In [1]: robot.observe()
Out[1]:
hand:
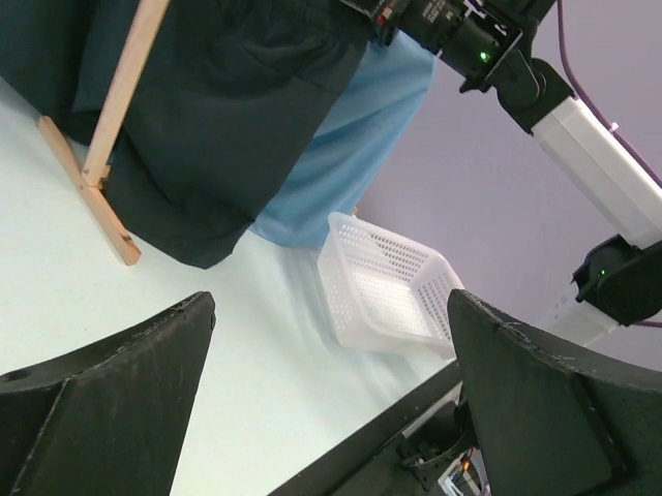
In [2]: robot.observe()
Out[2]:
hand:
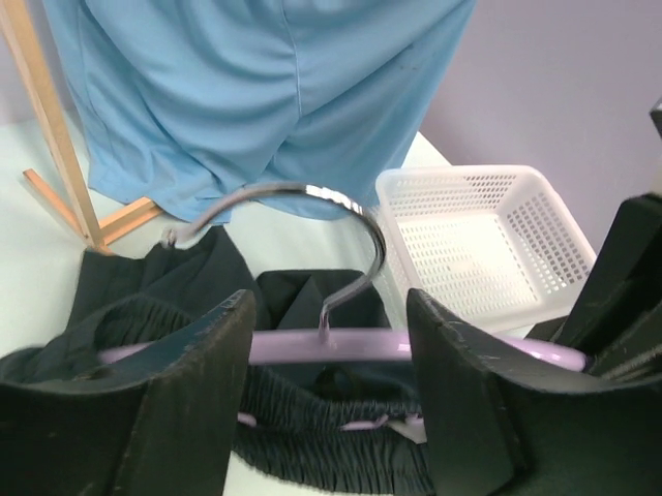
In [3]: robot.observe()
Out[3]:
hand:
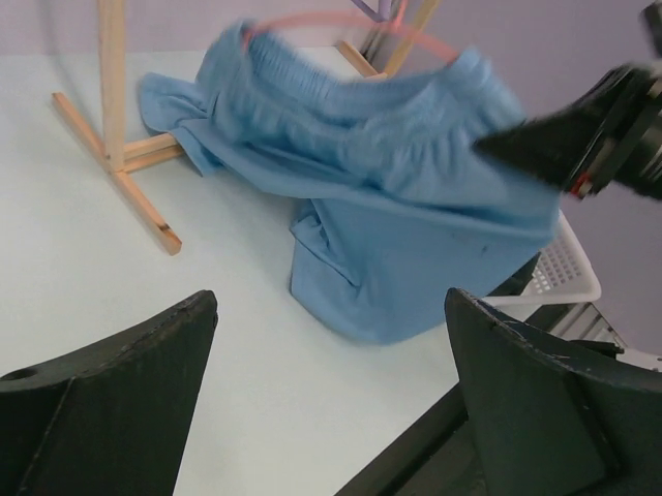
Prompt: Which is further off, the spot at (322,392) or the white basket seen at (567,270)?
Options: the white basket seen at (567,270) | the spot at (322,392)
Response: the white basket seen at (567,270)

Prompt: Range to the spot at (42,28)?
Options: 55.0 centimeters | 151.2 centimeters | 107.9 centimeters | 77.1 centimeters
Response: 55.0 centimeters

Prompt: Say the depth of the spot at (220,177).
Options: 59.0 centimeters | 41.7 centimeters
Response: 59.0 centimeters

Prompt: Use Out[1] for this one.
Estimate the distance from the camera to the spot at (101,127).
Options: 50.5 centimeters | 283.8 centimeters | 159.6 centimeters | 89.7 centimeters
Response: 50.5 centimeters

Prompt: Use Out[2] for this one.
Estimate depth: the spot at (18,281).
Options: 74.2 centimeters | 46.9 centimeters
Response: 46.9 centimeters

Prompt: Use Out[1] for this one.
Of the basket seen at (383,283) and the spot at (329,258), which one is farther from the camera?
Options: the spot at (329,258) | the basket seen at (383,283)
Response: the basket seen at (383,283)

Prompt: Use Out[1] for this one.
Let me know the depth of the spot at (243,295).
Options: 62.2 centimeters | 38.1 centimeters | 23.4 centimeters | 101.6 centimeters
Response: 62.2 centimeters

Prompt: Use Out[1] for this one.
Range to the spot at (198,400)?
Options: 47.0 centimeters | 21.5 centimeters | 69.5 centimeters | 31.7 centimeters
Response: 47.0 centimeters

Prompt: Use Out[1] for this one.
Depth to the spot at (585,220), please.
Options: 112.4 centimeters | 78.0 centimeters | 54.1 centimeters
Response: 78.0 centimeters

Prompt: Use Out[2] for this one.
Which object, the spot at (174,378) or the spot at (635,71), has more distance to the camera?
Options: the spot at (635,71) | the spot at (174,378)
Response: the spot at (635,71)

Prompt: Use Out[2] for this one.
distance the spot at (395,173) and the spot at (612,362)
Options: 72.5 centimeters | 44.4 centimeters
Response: 44.4 centimeters

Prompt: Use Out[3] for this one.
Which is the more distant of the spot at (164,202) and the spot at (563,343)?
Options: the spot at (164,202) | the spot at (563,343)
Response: the spot at (164,202)

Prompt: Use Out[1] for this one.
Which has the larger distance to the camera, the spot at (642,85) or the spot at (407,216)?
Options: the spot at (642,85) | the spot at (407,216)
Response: the spot at (407,216)

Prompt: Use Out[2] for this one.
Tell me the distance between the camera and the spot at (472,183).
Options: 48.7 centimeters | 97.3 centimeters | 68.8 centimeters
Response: 68.8 centimeters

